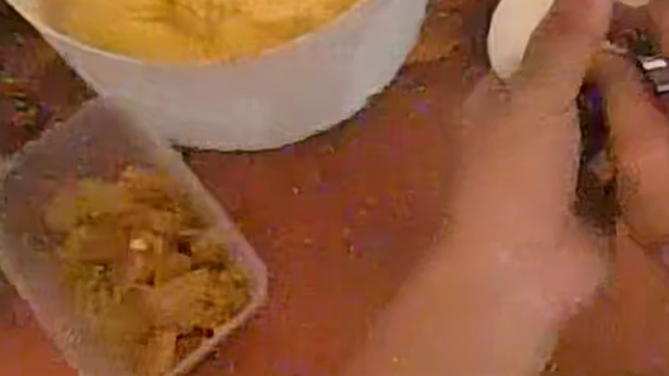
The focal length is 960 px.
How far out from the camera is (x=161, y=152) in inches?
23.77

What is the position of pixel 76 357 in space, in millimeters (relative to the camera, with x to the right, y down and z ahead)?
(-151, 99, 576)

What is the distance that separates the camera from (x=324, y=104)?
0.614 m

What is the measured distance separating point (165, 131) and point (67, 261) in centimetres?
9.8

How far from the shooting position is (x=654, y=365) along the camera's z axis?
332 mm

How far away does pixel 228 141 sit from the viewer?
1.966ft

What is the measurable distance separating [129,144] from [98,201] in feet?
0.131

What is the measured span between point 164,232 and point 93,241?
43 mm

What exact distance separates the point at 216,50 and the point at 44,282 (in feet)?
0.572

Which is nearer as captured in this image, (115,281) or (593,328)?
(593,328)

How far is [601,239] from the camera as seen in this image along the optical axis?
0.328 m

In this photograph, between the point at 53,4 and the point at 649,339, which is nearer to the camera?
the point at 649,339

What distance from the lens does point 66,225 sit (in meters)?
0.597

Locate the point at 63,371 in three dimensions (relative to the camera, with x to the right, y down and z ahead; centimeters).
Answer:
(-15.9, 10.8, 57.9)

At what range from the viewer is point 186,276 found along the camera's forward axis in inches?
23.57

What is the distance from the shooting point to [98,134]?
605mm

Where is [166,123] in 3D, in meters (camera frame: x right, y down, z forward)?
(-0.105, -0.041, 0.604)

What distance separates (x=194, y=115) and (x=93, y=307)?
0.428 feet

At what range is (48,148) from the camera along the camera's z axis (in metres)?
0.601

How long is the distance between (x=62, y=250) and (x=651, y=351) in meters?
0.380
